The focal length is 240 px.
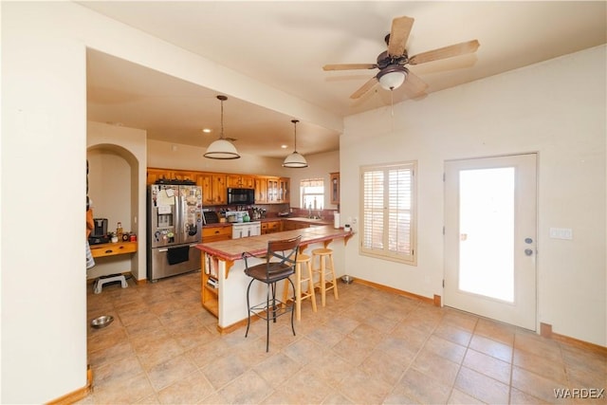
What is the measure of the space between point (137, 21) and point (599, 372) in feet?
16.6

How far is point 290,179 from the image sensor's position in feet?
26.0

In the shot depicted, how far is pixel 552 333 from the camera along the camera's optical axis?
2.65 metres

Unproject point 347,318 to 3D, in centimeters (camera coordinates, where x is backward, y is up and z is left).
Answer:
(-310, -148, -57)

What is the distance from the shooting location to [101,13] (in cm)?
196

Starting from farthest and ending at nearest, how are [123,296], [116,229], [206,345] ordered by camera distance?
[116,229], [123,296], [206,345]

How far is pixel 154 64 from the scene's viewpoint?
2252mm

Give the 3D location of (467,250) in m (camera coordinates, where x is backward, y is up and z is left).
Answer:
(-3.22, -0.65, -2.18)

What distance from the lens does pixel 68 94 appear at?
5.84ft

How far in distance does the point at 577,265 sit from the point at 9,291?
16.0 ft

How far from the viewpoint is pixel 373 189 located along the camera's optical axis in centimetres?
411

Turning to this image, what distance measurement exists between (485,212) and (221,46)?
3630mm

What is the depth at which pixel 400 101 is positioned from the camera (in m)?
3.72

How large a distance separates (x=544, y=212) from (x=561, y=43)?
5.58 feet

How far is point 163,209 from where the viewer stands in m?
4.51

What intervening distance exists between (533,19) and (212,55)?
9.60 feet

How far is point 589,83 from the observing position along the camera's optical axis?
2439 millimetres

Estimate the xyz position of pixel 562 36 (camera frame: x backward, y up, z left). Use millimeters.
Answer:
(-2236, 1537, -2402)

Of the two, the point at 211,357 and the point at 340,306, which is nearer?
the point at 211,357

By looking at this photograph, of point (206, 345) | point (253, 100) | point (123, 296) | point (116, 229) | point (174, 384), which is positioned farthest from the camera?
point (116, 229)

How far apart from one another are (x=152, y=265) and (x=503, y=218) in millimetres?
5495

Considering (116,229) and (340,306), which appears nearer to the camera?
(340,306)

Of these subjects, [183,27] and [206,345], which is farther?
[206,345]
